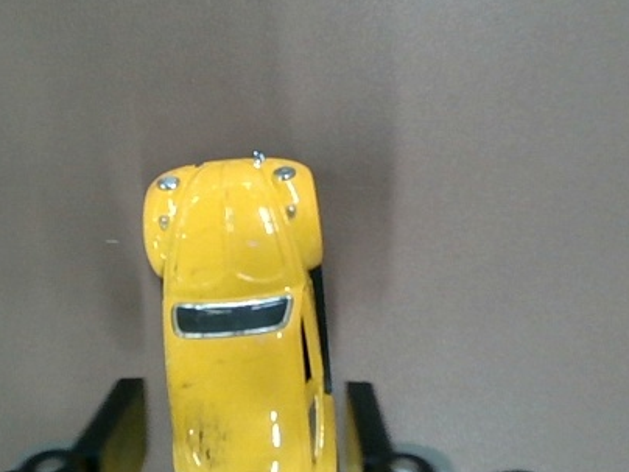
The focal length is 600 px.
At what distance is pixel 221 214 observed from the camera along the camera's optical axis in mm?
150

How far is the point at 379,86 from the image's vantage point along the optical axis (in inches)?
6.69

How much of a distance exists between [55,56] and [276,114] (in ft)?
0.216

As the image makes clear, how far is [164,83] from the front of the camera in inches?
6.65

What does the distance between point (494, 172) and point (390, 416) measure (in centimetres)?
8.0

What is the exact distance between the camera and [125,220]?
0.578 ft

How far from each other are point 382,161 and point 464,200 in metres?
0.027

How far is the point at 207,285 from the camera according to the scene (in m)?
0.150

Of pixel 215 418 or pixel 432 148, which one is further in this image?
pixel 432 148

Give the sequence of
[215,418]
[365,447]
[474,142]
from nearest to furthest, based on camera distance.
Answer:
[365,447] → [215,418] → [474,142]

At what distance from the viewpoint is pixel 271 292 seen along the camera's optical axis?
150mm

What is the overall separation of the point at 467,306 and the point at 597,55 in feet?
0.264

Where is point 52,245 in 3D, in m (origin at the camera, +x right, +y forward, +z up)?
(-0.078, 0.177, -0.003)

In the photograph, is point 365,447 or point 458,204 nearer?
point 365,447

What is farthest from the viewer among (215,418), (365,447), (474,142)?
(474,142)

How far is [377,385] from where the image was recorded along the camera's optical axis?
0.186 metres

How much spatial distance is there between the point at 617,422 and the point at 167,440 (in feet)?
0.450

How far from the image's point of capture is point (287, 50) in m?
0.168

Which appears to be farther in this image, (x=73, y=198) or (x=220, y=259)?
(x=73, y=198)

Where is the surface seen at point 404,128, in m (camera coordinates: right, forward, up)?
(0.026, 0.172, 0.031)

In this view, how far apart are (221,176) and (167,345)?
0.044 meters

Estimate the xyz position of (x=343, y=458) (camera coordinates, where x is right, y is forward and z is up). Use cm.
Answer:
(0.9, 18.9, -6.8)

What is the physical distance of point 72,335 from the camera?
0.182m
